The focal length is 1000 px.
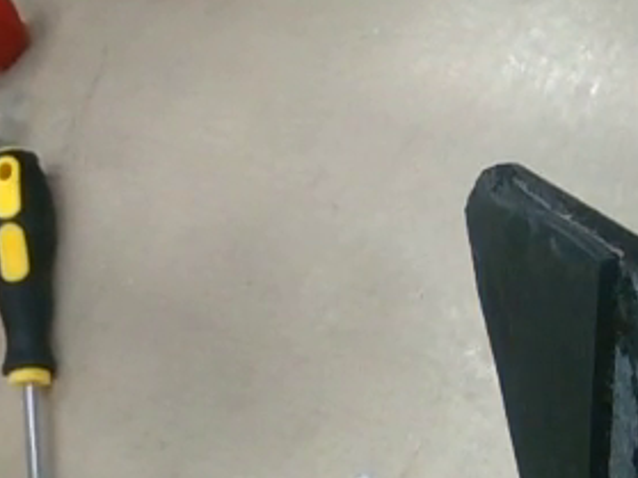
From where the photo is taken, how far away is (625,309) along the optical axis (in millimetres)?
96

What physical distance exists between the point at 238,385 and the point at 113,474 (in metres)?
0.069

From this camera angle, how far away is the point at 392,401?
1.209 feet

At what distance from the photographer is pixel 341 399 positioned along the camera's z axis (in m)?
0.380

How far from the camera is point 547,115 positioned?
39.7cm

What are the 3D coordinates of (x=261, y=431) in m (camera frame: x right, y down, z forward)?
(-0.024, 0.076, 0.390)

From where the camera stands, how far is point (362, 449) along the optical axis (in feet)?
1.189

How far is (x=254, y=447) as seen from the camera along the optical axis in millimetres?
386

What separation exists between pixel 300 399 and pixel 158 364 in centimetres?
8.3

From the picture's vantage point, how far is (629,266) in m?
0.097

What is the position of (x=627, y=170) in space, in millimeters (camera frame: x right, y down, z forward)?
(106, -23, 373)

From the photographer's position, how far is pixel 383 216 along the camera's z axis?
1.369 feet

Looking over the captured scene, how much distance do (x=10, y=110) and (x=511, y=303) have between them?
1.549 ft

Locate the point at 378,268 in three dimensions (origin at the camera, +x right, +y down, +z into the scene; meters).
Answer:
(0.022, 0.012, 0.407)

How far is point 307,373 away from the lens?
395mm
